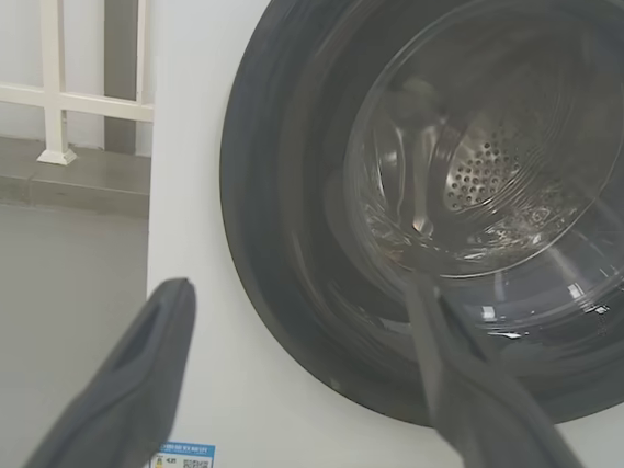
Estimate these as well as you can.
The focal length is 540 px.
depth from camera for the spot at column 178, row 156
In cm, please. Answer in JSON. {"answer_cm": 40.3}
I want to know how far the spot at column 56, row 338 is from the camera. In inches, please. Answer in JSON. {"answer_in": 33.4}
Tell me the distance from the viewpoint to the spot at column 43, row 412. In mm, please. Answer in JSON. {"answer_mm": 705}
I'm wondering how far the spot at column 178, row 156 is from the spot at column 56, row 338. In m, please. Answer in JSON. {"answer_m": 0.578}
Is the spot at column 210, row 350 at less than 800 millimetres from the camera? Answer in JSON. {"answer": true}
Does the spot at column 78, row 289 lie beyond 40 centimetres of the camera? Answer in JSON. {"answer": true}
